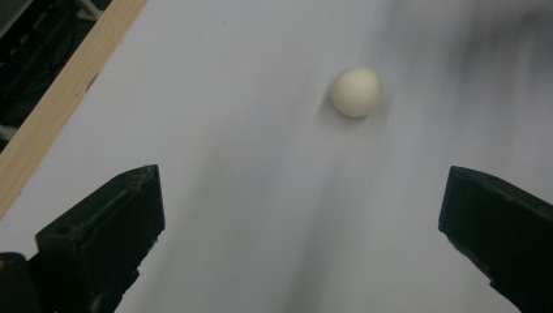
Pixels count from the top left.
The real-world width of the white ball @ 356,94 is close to four centimetres.
